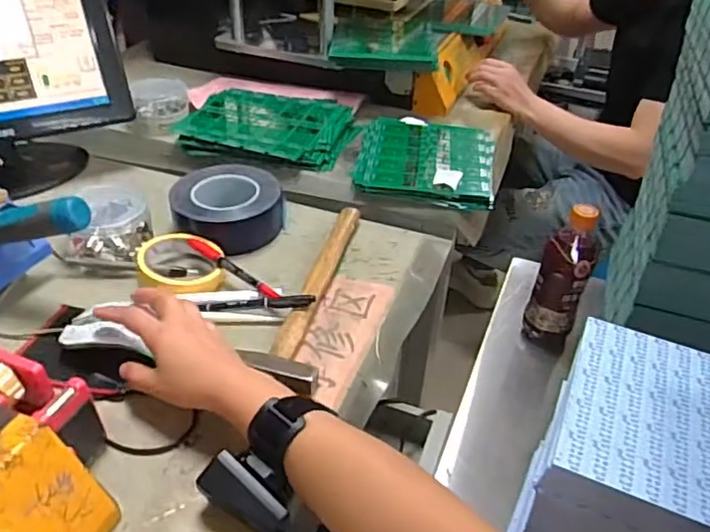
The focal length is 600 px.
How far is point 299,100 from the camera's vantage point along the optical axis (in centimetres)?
103.1

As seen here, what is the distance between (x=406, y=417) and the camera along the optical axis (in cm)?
73.2

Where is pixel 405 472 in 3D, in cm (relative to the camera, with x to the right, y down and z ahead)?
(3.2, 13.2, 38.1)

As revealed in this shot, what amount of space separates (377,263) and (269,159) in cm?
27.7

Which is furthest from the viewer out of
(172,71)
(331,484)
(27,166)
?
(172,71)

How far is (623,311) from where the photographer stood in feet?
2.297

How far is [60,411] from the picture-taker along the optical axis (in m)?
0.426

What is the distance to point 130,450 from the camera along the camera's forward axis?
48.9 cm

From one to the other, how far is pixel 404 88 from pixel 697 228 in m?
0.517

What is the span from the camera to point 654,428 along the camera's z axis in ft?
1.409

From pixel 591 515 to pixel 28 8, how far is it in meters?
0.824

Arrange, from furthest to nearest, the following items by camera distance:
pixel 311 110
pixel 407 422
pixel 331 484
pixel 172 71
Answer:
pixel 172 71 > pixel 311 110 > pixel 407 422 > pixel 331 484

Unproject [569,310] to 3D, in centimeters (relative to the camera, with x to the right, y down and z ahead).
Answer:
(26.4, 5.5, 73.5)

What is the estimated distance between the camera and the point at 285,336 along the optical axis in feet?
1.900

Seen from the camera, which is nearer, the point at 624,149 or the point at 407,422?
the point at 407,422

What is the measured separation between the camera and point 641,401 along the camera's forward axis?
0.450m

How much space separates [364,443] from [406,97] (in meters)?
0.794

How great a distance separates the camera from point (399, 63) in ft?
3.342

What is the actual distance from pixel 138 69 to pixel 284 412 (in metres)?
1.058

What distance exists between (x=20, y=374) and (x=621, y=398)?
1.500ft

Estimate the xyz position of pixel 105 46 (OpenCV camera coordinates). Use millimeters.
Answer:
(-336, -296, 806)

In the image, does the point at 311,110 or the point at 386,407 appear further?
the point at 311,110

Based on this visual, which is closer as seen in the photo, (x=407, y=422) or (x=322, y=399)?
(x=322, y=399)
